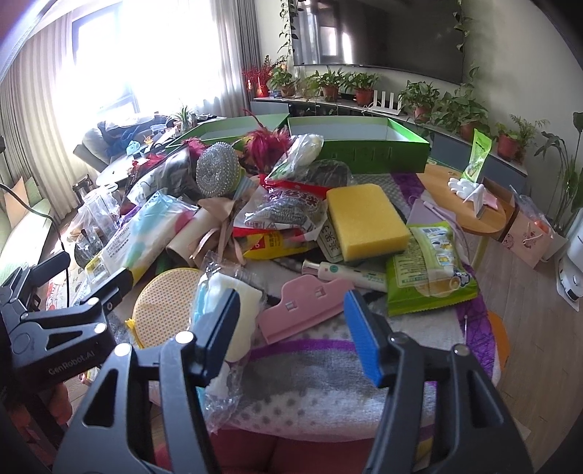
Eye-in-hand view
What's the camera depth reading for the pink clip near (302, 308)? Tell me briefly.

0.6 ft.

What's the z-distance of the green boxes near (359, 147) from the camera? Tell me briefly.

1.2 ft.

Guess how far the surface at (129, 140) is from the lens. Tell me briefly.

Estimated at 4.0 ft.

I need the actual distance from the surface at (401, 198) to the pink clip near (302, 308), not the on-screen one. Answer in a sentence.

It's about 0.8 ft.

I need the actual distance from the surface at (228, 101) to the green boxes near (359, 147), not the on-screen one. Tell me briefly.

roughly 8.8 ft

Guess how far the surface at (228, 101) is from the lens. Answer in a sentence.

Its depth is about 7.7 ft.

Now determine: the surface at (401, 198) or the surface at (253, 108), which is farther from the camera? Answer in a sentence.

The farther one is the surface at (253, 108).

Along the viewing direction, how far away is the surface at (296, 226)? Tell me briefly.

About 0.8 ft.

